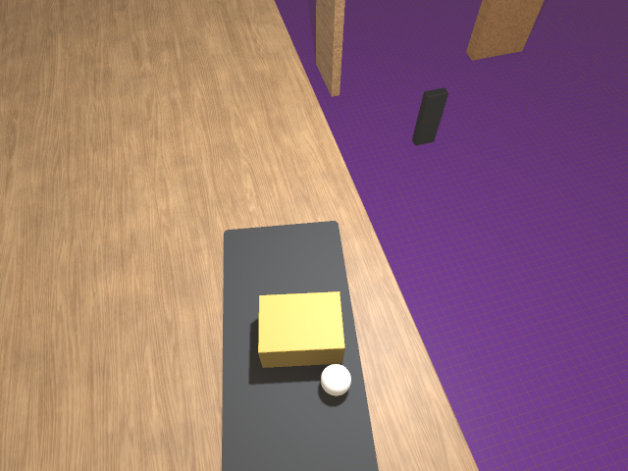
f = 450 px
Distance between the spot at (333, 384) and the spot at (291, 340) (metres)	0.081
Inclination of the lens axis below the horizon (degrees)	56
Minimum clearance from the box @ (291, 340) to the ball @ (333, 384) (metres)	0.008
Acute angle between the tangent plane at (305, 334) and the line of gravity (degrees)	90
